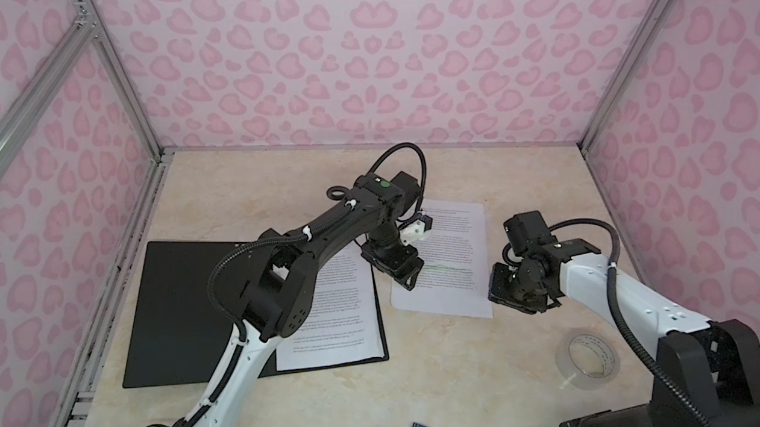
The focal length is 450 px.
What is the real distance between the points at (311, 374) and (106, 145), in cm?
69.2
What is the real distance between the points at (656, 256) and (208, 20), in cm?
112.9
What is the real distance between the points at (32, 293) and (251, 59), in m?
0.643
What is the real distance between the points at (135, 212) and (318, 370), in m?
0.630
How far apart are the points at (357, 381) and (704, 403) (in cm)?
54.9
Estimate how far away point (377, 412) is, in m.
0.814
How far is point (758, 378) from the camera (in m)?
0.442
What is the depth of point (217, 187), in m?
1.156
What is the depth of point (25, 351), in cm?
78.5
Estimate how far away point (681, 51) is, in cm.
93.2
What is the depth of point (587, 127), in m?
1.223
